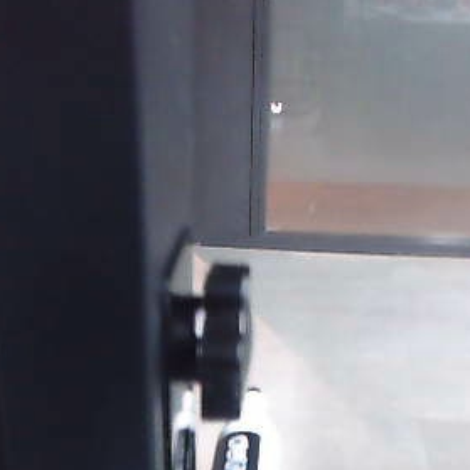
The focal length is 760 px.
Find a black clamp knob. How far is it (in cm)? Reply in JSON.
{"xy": [209, 351], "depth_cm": 9.8}
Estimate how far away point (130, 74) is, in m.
0.08
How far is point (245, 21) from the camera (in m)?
2.19
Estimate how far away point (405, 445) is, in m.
1.61
